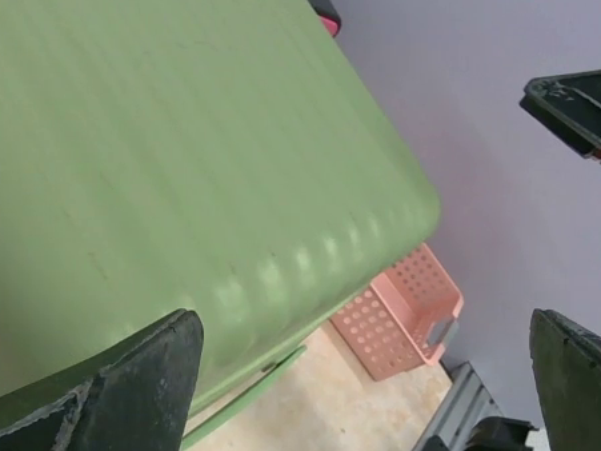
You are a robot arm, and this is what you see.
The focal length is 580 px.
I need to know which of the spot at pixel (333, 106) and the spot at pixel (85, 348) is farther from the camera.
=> the spot at pixel (333, 106)
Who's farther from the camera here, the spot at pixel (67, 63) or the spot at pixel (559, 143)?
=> the spot at pixel (559, 143)
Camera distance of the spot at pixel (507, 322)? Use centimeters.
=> 89.1 centimetres
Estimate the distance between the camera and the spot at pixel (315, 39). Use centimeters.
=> 48.2 centimetres
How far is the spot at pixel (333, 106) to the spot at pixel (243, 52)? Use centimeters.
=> 8.7 centimetres
